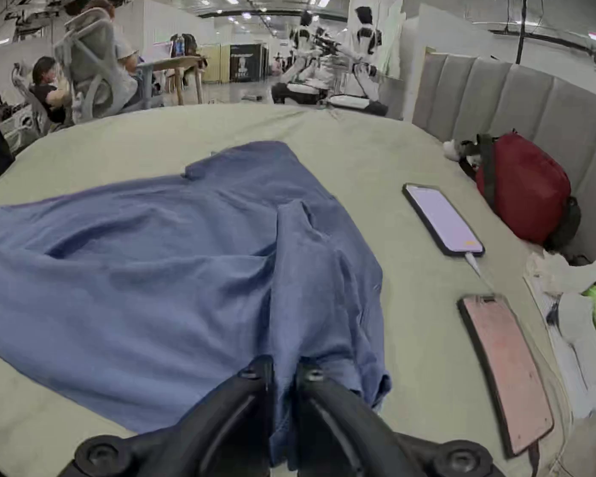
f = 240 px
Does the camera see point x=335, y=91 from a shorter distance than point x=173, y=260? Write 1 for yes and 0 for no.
0
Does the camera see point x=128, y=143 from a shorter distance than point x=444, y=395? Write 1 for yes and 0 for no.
0
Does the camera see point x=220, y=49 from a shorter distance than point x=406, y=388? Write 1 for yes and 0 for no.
0
